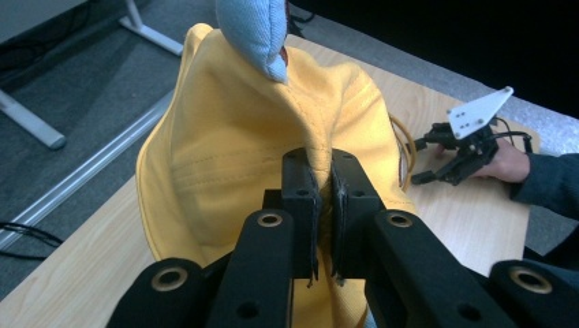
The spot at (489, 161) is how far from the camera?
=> That's 44.7 centimeters.
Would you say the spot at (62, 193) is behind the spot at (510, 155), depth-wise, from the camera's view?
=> yes
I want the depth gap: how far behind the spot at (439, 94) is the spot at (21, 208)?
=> I'd say 48.8 centimeters.
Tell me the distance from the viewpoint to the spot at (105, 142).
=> 129.6 centimeters, roughly.
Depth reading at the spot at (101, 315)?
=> About 39.0 centimeters.
